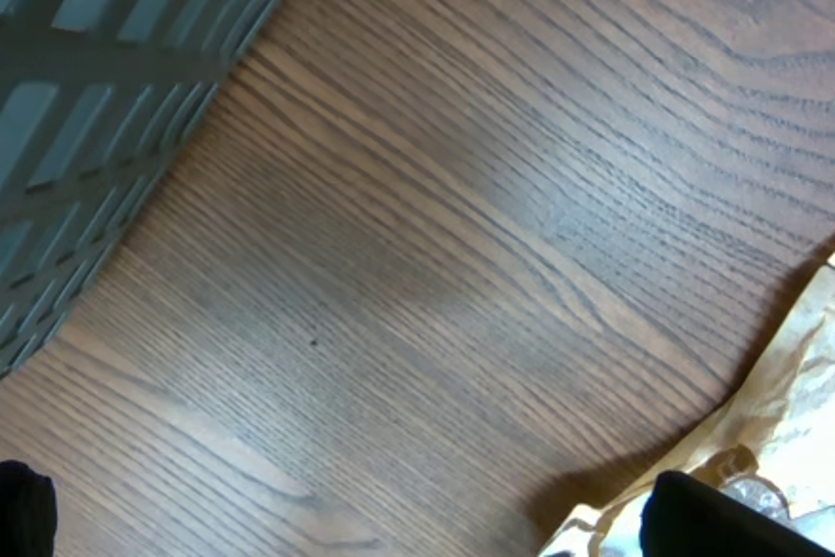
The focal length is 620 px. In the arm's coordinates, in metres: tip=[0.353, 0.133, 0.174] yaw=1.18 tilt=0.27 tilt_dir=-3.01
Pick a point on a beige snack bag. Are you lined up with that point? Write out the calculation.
Beige snack bag: pixel (816, 411)
Going straight down, the gripper lands at: (395, 266)
Gap right in the picture ≈ 0.161 m
Gap up in the picture ≈ -0.042 m
Picture right, in the arm's axes = (cos(yaw), sin(yaw)) = (cos(1.18), sin(1.18)) = (0.381, 0.925)
Picture up, in the arm's axes = (-sin(yaw), cos(yaw)) = (-0.925, 0.381)
Move = gap right × picture right + gap up × picture up = 0.161 × (0.381, 0.925) + (-0.042) × (-0.925, 0.381) = (0.100, 0.133) m
New position = tip + move = (0.353, 0.133) + (0.100, 0.133) = (0.453, 0.266) m
Distance to move = √(0.100² + 0.133²) = 0.166 m
Lined up (within 0.02 m)? 0.166 ≥ 0.02, so no
